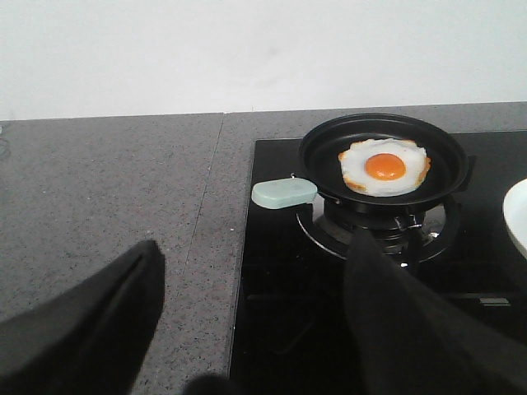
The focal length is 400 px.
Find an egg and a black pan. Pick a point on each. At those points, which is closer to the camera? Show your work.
Egg: pixel (381, 168), depth ≈ 40.8 cm
Black pan: pixel (332, 137), depth ≈ 46.8 cm
Depths: 40.8 < 46.8
Closer: egg
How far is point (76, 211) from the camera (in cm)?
51.5
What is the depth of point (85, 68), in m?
0.668
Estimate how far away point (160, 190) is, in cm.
53.7
